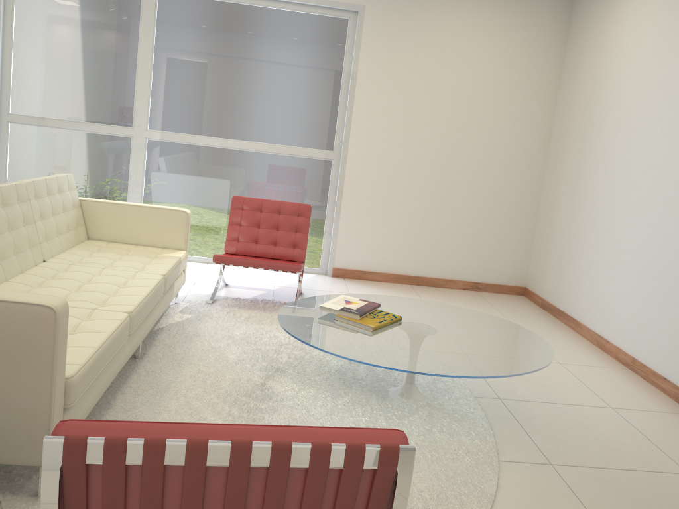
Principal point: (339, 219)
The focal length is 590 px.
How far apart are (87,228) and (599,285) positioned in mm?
4052

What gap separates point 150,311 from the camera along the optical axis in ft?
11.2

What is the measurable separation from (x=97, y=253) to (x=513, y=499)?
297cm

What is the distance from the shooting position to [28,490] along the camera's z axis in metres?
2.13

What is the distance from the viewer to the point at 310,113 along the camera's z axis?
5.85 meters

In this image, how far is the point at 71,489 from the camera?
1.09 m

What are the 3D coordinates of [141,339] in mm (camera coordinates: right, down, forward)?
(-1077, 649, 3195)

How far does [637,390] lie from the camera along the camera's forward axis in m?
3.88

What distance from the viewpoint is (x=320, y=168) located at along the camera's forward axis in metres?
5.94

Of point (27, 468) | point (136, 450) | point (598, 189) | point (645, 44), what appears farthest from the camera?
point (598, 189)

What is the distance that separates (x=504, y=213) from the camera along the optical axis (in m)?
6.09

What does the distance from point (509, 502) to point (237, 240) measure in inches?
126

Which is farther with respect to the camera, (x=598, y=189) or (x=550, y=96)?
(x=550, y=96)

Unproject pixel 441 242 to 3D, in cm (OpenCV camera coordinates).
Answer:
(105, 23, 608)

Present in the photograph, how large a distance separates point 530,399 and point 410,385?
30.8 inches

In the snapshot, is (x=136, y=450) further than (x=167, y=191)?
No

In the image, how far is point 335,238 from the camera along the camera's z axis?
19.6ft

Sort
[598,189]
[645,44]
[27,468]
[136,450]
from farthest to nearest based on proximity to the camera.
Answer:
1. [598,189]
2. [645,44]
3. [27,468]
4. [136,450]

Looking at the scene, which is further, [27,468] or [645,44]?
[645,44]

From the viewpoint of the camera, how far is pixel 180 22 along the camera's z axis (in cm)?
563

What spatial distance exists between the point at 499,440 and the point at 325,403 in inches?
35.5

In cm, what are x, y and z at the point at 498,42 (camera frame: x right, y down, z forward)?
(158, -177, 583)

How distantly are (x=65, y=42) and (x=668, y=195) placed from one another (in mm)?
5331
